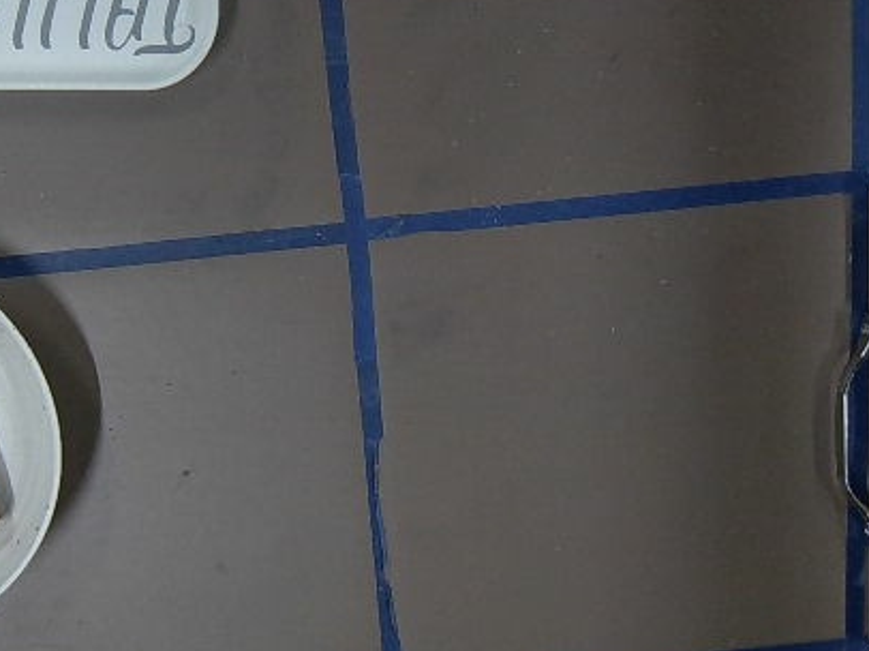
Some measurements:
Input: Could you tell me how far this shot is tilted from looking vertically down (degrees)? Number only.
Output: 13
